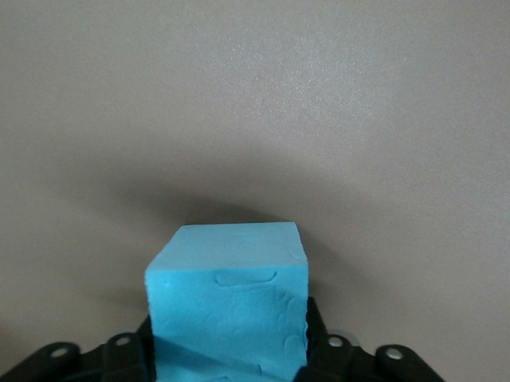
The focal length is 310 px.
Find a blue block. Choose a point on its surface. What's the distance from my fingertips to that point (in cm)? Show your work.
Where the fingertips would meet: at (238, 311), depth: about 16.4 cm
Blue block: at (227, 284), depth: about 11.3 cm
Forward = object depth - fingertip depth = 11.3 - 16.4 = -5.1 cm
Right of the fingertips: about -0.1 cm
Down from the fingertips: about -2.9 cm
Straight-line distance = sqrt(forward^2 + right^2 + down^2) = sqrt((-5.1)^2 + (-0.1)^2 + (-2.9)^2) = 5.9 cm
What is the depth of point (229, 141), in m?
0.156
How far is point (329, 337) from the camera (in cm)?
11.5
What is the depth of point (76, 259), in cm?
17.1
